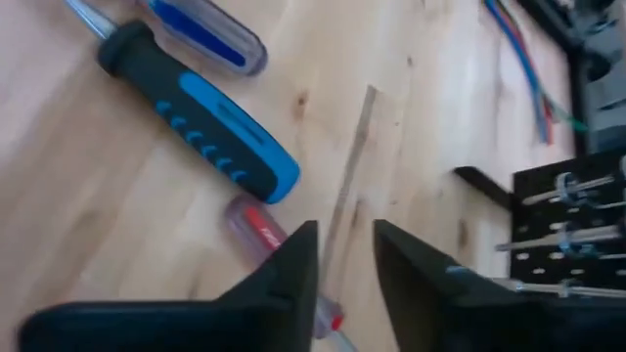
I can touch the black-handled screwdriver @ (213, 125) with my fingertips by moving 6.2 centimetres left, 2.4 centimetres up and 6.5 centimetres forward.
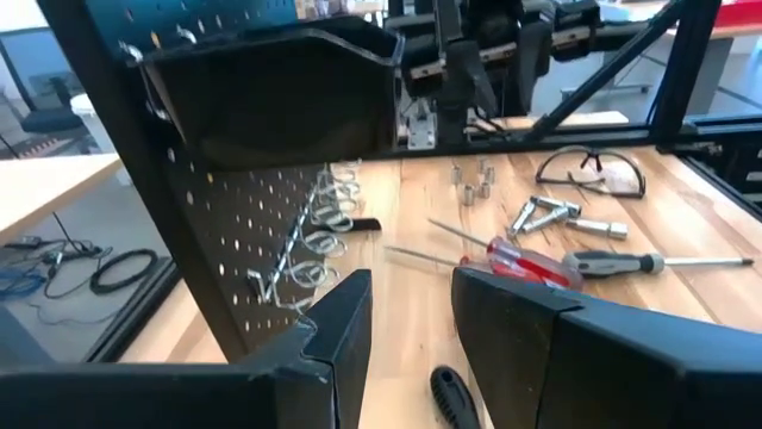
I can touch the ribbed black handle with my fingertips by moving 4.4 centimetres right, 18.1 centimetres down and 14.0 centimetres forward.
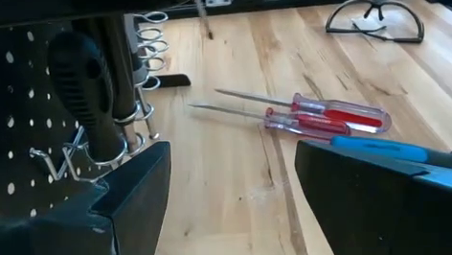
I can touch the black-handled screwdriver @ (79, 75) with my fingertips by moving 7.4 centimetres left, 1.6 centimetres up and 4.9 centimetres forward.
